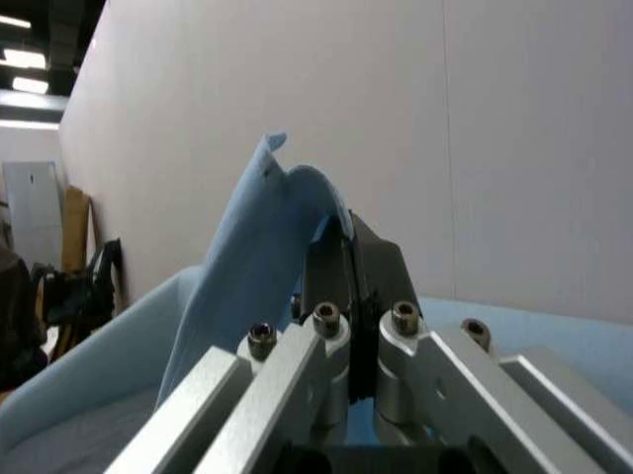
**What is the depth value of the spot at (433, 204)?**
Roughly 25.7 in

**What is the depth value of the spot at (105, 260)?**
Roughly 103.2 in

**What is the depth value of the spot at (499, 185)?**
Roughly 22.1 in

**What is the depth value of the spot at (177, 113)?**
Roughly 58.8 in

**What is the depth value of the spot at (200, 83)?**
Roughly 51.5 in

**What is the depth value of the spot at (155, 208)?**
Roughly 72.0 in

